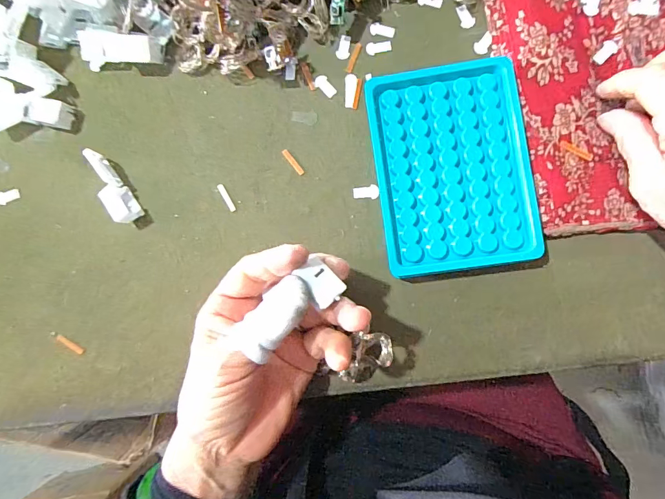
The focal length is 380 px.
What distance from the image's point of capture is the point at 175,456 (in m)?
0.220

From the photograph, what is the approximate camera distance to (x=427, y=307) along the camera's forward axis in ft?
0.853

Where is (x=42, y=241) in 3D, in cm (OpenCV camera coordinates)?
(-21.5, -0.6, 28.4)

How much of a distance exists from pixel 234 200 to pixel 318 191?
60 millimetres

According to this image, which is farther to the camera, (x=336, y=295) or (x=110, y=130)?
(x=110, y=130)

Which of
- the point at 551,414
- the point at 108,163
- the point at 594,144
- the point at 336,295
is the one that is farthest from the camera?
the point at 551,414

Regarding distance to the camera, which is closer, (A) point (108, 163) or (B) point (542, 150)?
(B) point (542, 150)

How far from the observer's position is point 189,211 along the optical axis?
0.278 meters

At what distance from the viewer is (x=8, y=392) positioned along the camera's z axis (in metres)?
0.283

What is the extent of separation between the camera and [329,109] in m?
0.274

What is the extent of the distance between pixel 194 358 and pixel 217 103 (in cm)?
18.0

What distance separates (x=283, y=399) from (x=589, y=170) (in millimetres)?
240

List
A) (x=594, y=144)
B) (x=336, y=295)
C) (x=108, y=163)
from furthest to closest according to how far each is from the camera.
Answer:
(x=108, y=163), (x=594, y=144), (x=336, y=295)

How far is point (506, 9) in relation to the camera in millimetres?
259

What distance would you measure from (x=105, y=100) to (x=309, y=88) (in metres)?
0.155

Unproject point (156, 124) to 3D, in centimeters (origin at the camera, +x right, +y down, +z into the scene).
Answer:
(-13.0, -9.3, 28.3)

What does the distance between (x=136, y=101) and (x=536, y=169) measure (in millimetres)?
288

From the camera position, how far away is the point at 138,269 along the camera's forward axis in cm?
27.5

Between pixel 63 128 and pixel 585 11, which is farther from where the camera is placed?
pixel 63 128

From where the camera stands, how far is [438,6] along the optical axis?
272mm

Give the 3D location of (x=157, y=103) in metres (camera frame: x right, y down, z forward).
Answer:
(-0.130, -0.109, 0.284)

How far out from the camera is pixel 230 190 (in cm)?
27.5

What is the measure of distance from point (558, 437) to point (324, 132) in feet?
1.067
